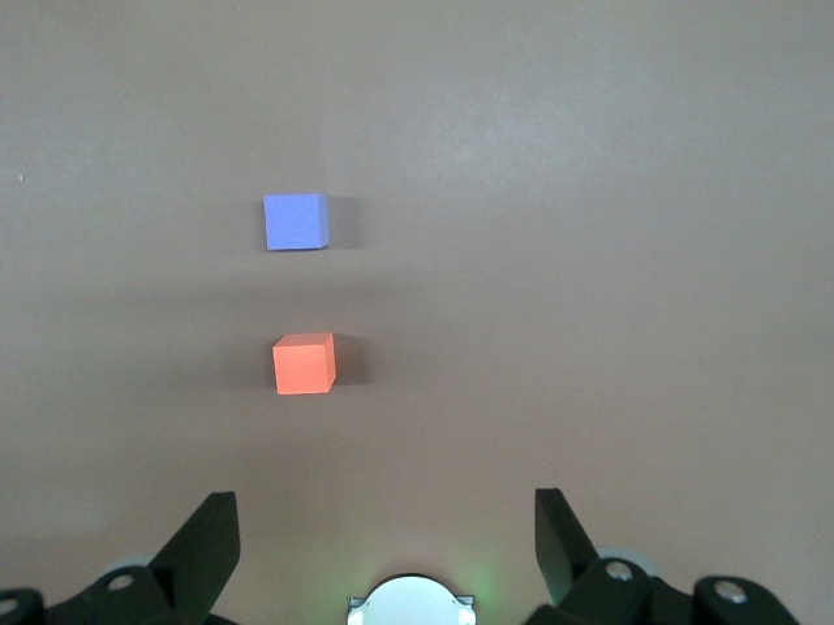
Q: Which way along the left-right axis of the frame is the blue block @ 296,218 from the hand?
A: left
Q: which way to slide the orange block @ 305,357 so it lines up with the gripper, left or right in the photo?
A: right
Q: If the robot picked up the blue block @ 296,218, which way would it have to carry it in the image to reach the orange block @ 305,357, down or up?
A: down
